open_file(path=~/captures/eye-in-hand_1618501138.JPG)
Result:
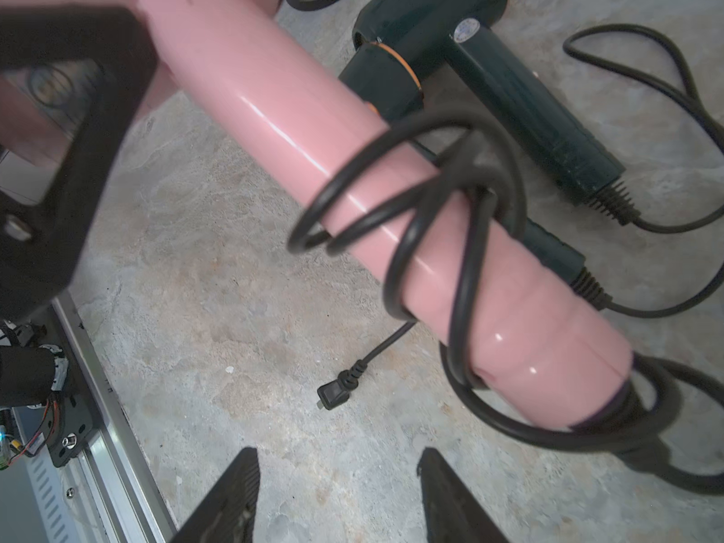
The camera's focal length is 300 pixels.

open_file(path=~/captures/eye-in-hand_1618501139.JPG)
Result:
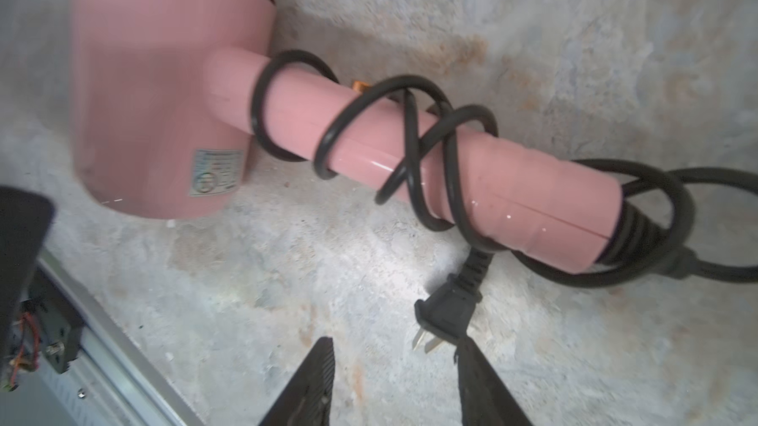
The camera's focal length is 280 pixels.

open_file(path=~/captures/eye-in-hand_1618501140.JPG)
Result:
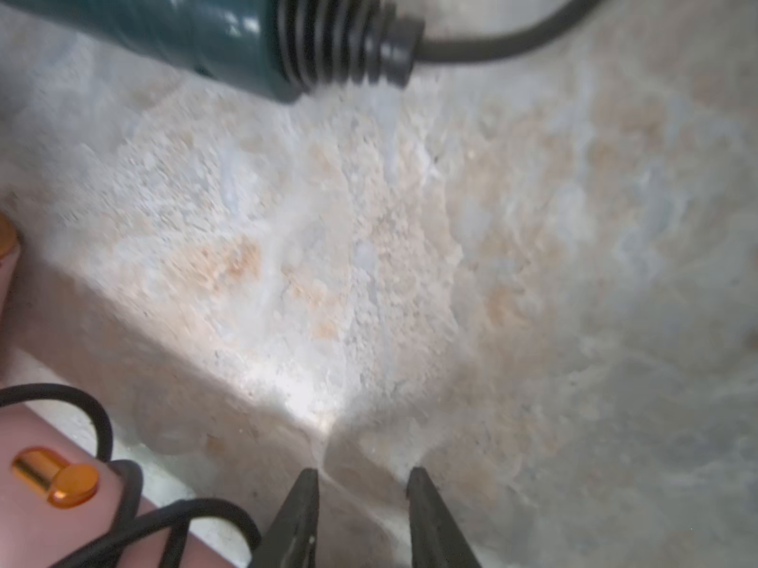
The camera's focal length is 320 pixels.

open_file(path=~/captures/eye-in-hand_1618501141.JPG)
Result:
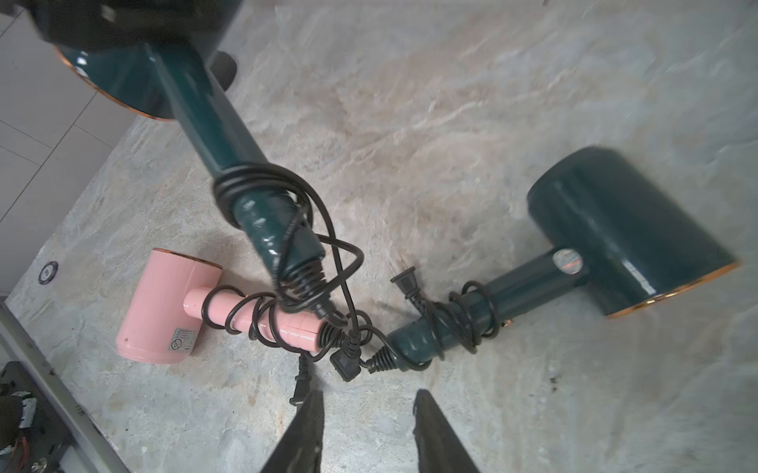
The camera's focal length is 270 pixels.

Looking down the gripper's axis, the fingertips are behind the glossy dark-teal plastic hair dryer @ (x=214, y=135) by 0.098 m.
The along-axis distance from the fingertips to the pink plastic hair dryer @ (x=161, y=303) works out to 0.167 m.
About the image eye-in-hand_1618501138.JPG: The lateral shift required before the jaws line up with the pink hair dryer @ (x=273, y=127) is 0.019 m to the left.
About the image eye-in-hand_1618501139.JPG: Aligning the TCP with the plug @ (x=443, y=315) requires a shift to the right.
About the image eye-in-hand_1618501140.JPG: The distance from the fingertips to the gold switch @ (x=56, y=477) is 0.088 m.
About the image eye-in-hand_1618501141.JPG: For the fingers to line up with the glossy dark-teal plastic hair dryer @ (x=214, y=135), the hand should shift 0.088 m to the left.
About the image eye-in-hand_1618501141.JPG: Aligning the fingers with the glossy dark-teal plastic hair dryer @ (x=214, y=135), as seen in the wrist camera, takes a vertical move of 0.075 m up.
